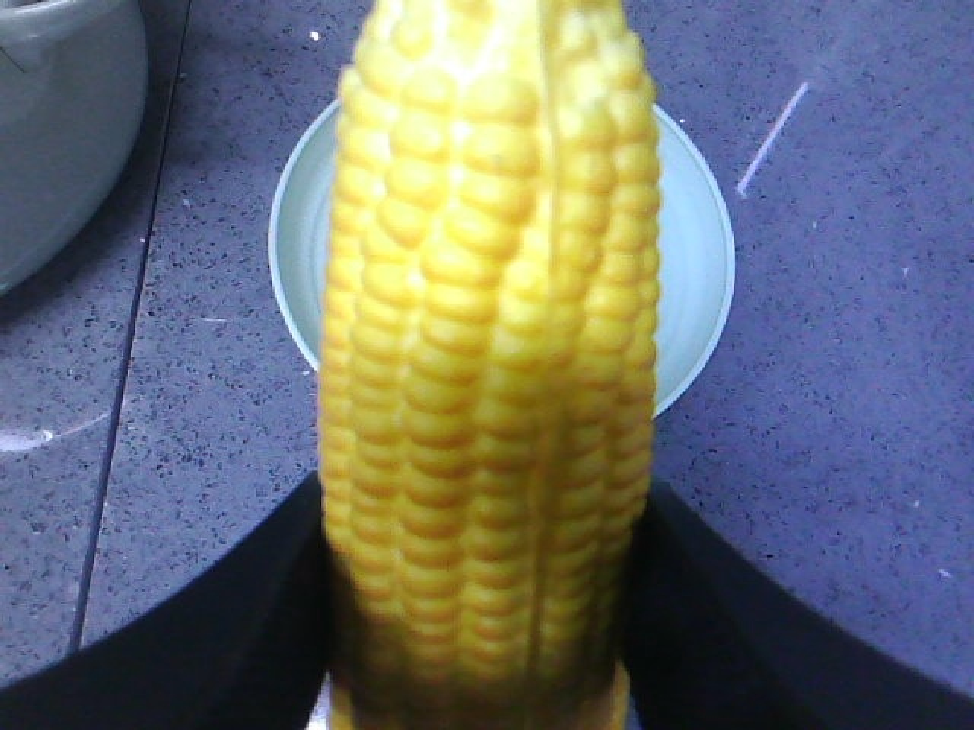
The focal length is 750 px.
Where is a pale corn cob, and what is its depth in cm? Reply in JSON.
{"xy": [489, 353], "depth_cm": 8.3}
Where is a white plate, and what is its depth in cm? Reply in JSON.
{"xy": [694, 224], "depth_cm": 34.1}
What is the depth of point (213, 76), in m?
0.364
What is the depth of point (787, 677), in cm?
6.8
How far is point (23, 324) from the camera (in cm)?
31.2
